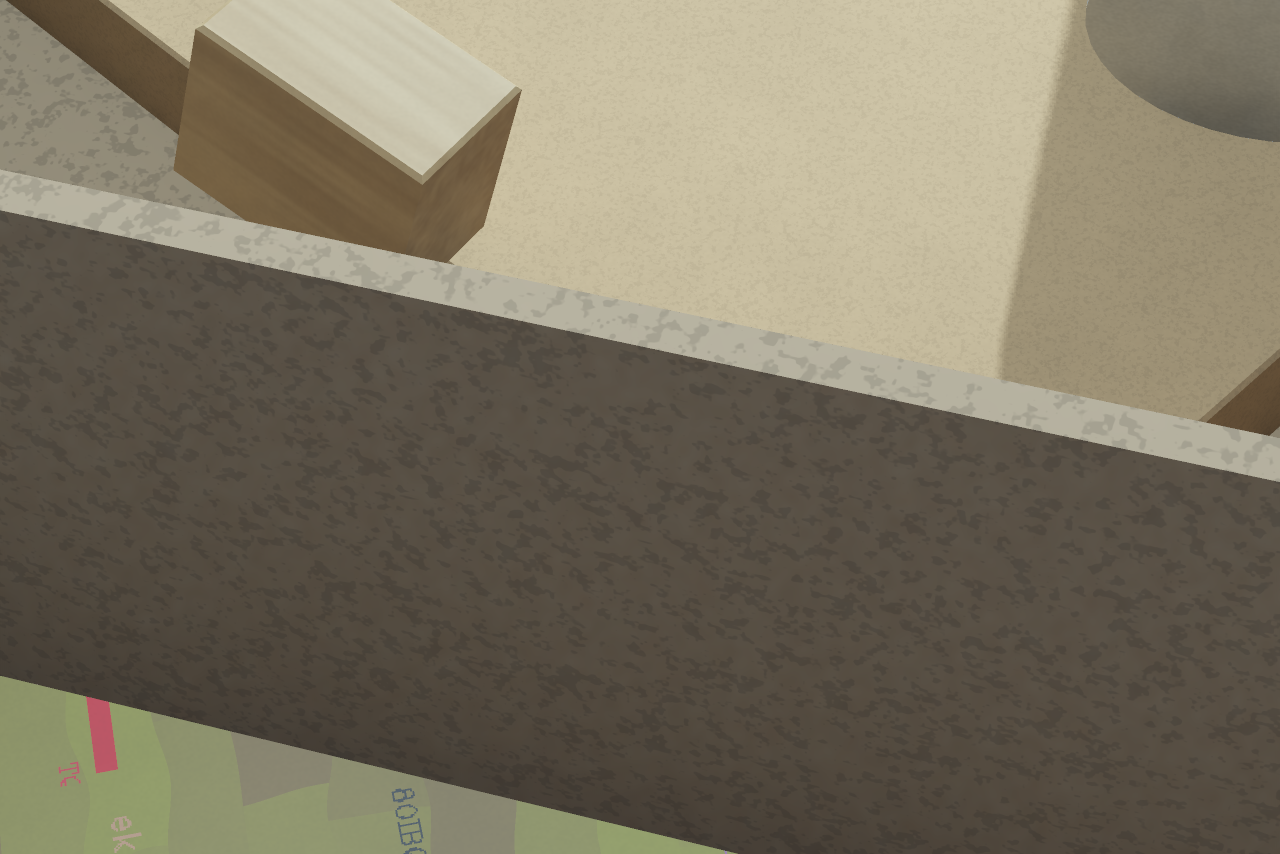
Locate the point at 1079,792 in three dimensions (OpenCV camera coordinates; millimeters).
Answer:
(63, 53, 488)

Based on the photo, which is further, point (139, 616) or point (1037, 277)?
point (1037, 277)

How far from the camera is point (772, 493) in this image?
45.3 cm

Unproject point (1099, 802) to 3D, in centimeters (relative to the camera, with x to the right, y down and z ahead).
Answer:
(6.6, 5.4, 48.8)

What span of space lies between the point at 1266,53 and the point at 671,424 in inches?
6.38

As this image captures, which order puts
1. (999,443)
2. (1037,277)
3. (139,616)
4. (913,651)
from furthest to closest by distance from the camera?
(1037,277), (139,616), (913,651), (999,443)

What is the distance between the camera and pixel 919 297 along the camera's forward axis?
0.563 meters

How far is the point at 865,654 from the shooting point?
0.476 meters

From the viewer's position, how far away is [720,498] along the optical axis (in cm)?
45.8

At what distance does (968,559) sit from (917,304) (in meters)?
0.117

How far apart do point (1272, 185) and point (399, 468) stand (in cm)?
18.2

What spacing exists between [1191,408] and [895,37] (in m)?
0.096

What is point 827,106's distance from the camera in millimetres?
591

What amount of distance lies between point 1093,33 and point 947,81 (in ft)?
0.116

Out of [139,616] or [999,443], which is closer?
[999,443]

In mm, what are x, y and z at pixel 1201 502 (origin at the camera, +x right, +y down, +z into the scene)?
(71, 10, 429)

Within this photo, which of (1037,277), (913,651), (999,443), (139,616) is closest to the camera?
(999,443)

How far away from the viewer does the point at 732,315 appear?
1.843ft

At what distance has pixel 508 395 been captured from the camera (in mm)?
454

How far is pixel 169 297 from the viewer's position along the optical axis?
0.459m

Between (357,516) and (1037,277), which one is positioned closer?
(357,516)

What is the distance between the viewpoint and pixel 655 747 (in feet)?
1.678

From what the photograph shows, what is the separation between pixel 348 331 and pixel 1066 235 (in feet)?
0.536
